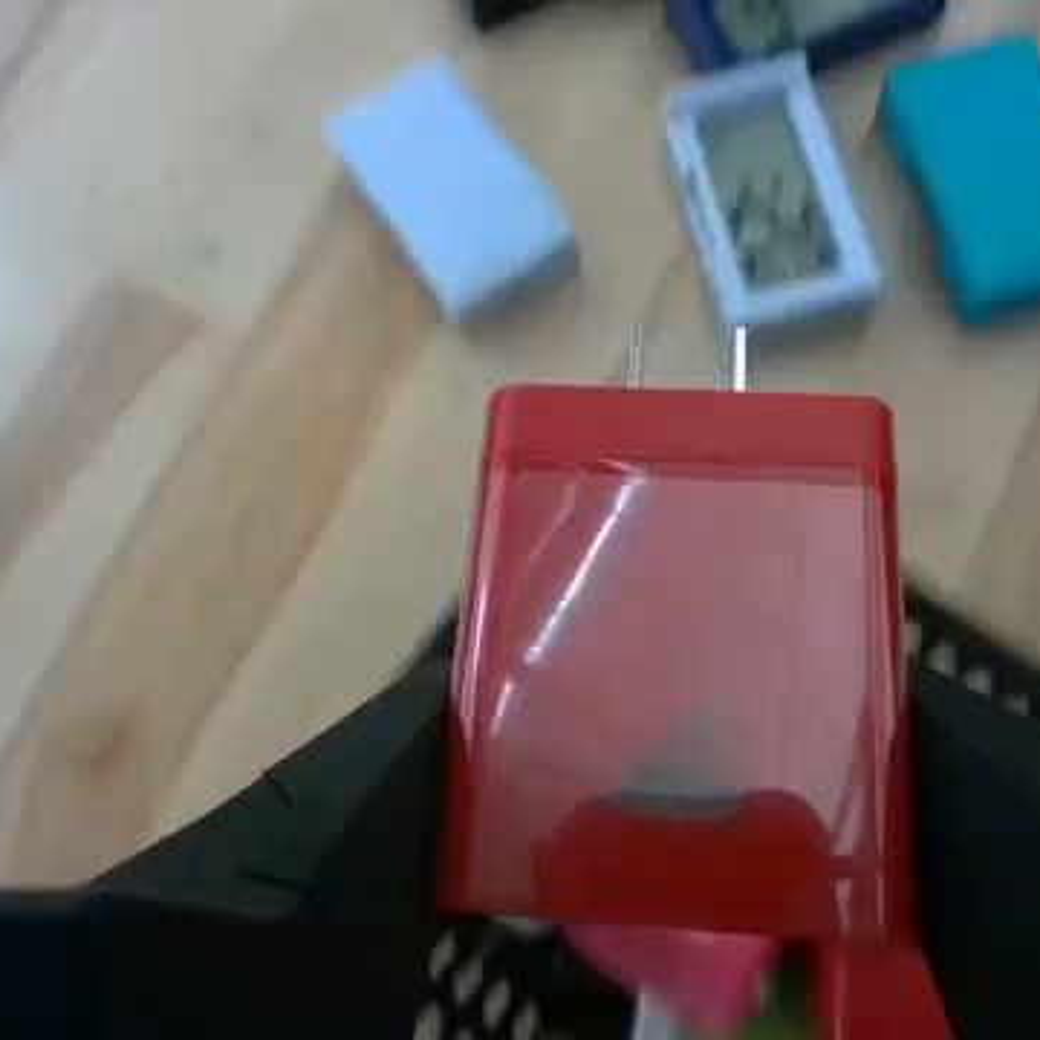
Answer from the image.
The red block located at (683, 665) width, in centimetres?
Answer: I'd put it at 4.2 centimetres.
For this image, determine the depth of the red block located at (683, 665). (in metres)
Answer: It's about 0.089 metres away.
